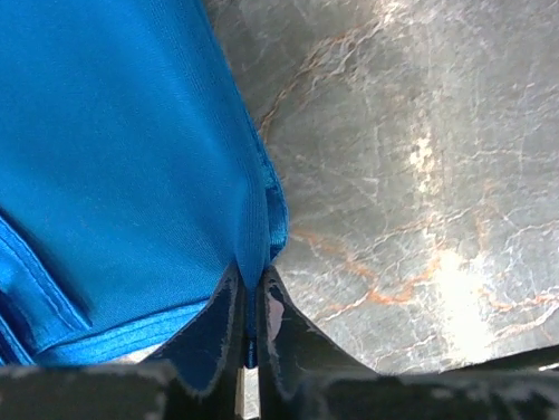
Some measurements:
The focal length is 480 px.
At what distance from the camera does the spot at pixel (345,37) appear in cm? 12 cm
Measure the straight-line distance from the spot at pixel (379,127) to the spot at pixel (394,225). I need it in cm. 3 cm
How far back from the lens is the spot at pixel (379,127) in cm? 13 cm
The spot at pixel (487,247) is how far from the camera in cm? 15 cm
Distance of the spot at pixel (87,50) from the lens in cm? 12 cm
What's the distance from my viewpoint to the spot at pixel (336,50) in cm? 12 cm
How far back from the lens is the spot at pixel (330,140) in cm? 13 cm
